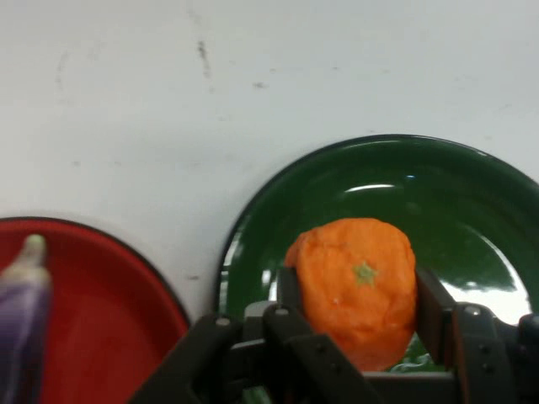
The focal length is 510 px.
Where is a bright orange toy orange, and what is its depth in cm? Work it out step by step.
Pixel: (354, 264)
Endpoints: (334, 221), (391, 364)
Span in the image = √((391 - 334)² + (364 - 221)²) = 154 px
True span ≈ 5.3 cm
Depth = focal length × true span / span in the image = 510 × 5.3 / 154 = 17.6 cm
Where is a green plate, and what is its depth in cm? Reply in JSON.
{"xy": [465, 208], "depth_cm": 33.1}
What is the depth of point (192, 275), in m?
0.329
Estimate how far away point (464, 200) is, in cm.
33.1
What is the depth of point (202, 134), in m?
0.378
